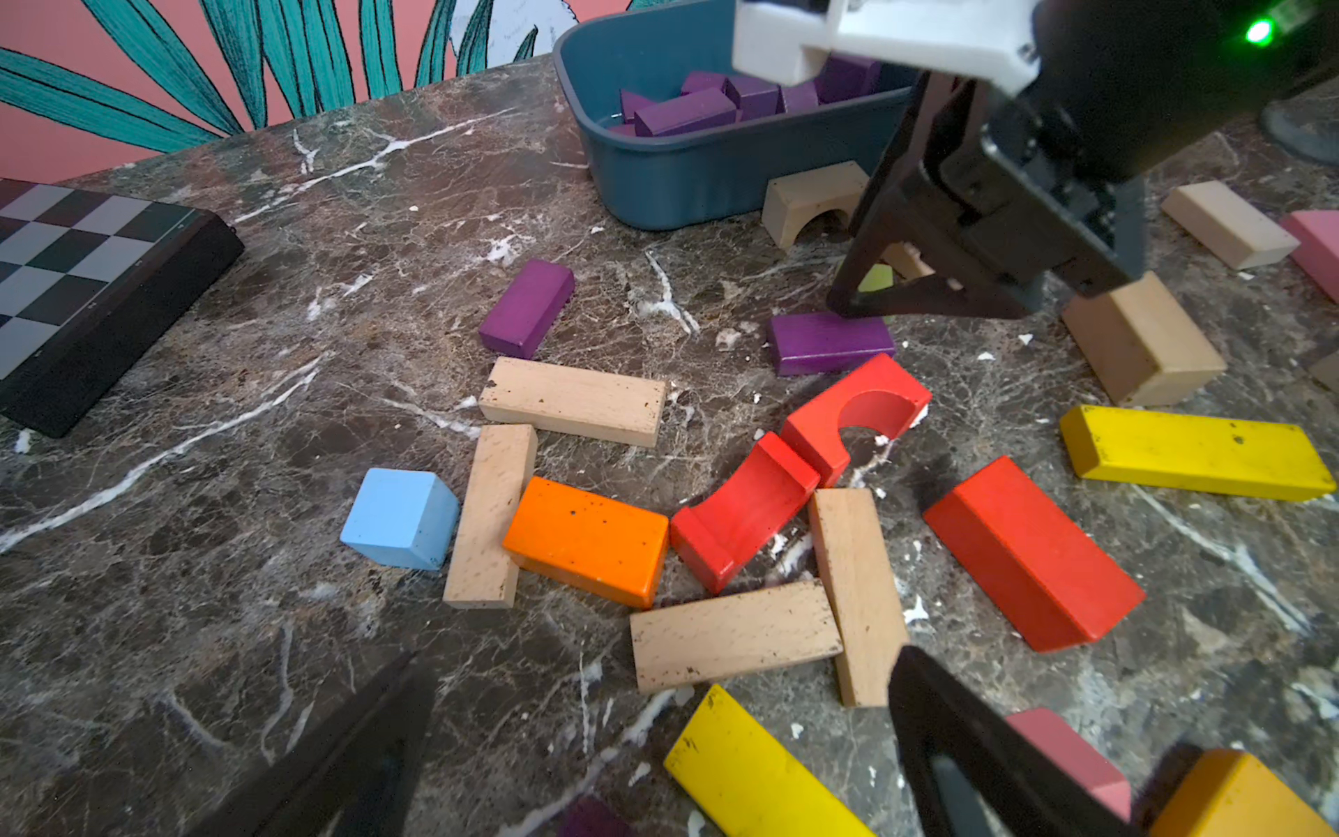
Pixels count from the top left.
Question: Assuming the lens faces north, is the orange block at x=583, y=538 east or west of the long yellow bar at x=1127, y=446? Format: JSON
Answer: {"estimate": "west"}

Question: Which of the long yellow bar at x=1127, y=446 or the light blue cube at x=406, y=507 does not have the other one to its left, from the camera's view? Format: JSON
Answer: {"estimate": "the light blue cube"}

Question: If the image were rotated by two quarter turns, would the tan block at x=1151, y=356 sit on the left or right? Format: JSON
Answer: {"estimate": "left"}

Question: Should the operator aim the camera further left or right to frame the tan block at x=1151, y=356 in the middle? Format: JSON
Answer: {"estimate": "right"}

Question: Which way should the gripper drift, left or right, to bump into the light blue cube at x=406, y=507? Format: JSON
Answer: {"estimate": "left"}

